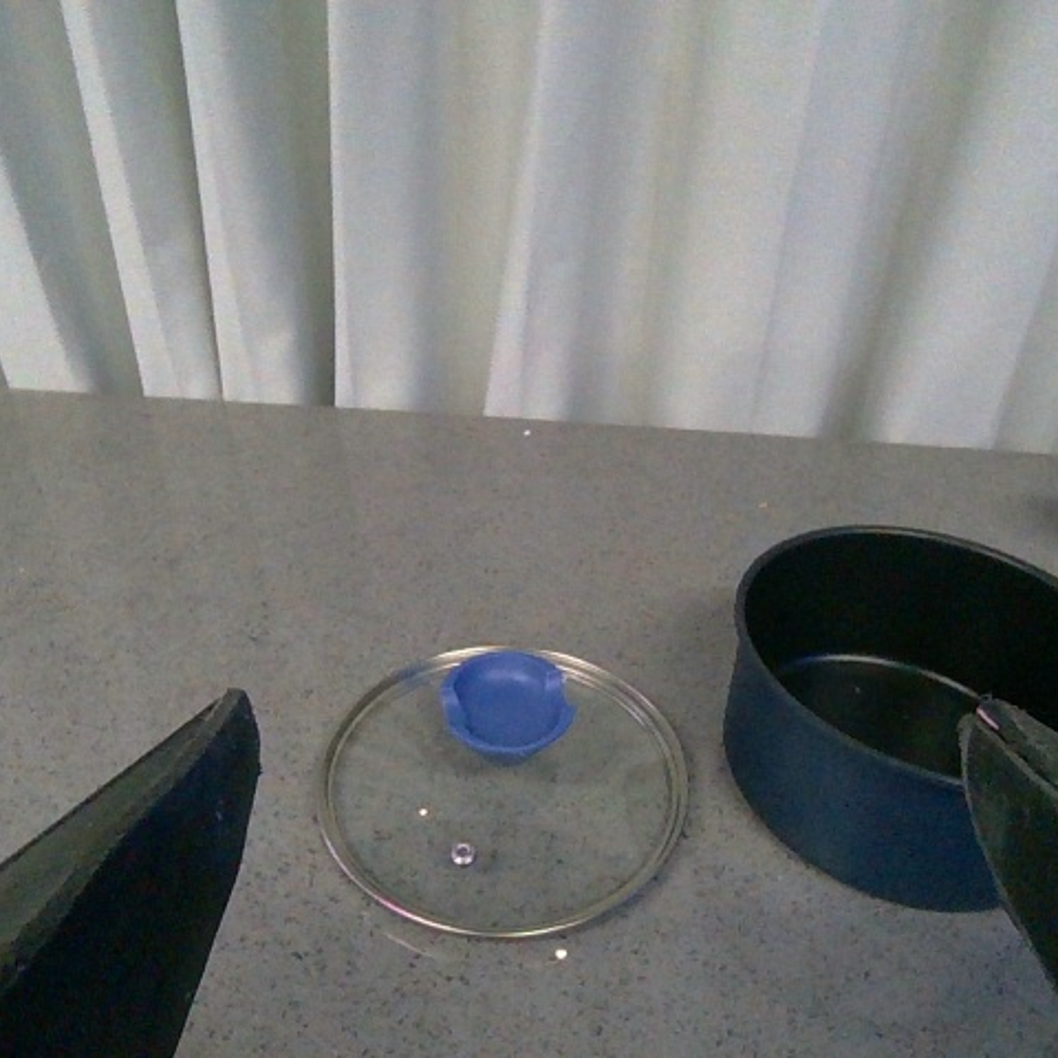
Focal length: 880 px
Taking the pot at (878, 633) as the reference point, is the lid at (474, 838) to the right or to the left in the picture?
Answer: Left.
width of the lid more than 20 centimeters? Write 1 for yes and 0 for no.
Answer: 0
What vertical direction in the picture is the lid from the pot at (878, 633), up or down?
Answer: Down.
